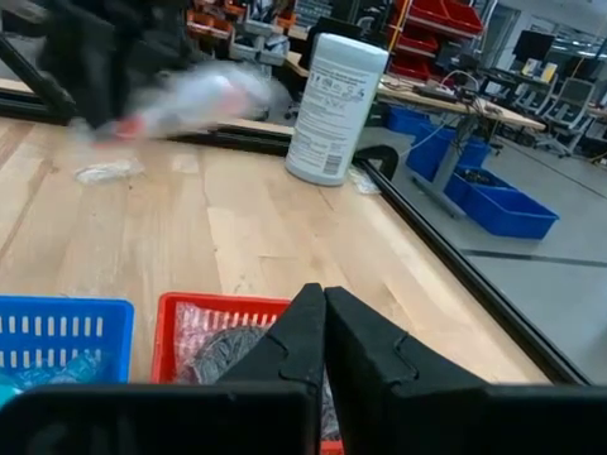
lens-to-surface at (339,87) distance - 0.58 m
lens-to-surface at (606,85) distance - 5.04 m
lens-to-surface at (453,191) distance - 3.17 m
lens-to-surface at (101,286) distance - 0.34 m
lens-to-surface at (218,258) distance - 0.42 m
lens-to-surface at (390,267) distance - 0.50 m
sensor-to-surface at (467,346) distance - 0.41 m
